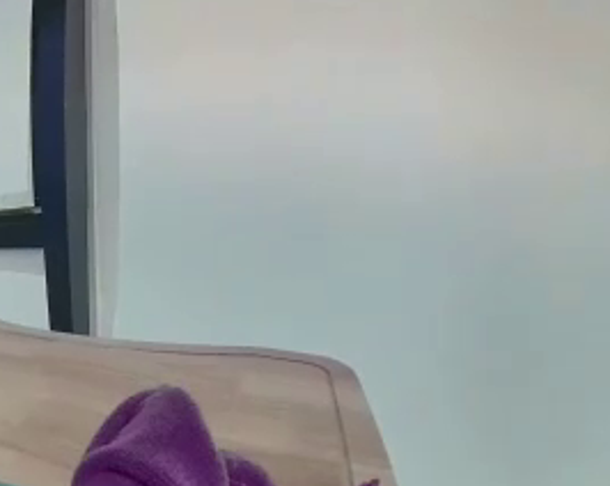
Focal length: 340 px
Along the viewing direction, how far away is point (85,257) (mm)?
728
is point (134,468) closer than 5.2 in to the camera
yep
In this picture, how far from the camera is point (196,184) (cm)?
75.3
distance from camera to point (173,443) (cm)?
8.2
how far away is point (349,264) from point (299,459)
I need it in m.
0.547
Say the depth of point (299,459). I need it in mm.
214
